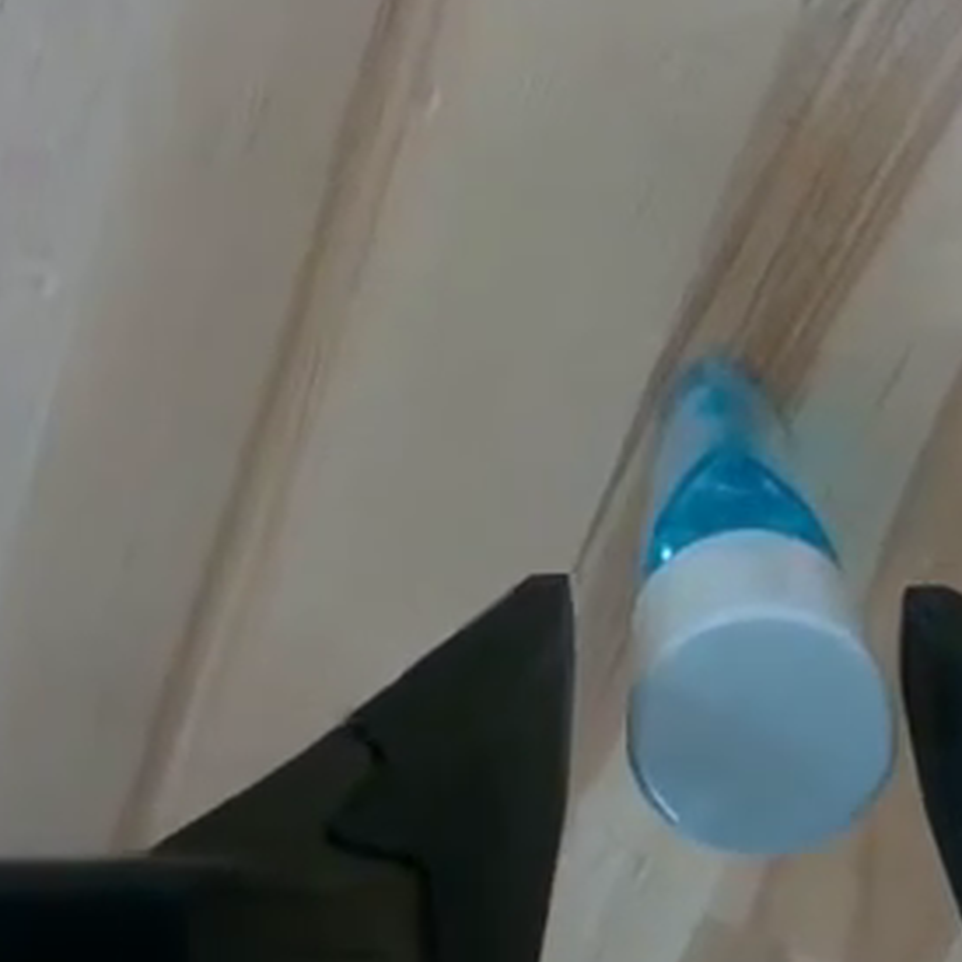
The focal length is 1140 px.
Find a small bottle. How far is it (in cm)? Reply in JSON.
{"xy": [760, 701], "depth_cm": 9.1}
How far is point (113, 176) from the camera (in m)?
0.17
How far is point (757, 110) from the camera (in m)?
0.17
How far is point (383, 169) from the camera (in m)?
0.17
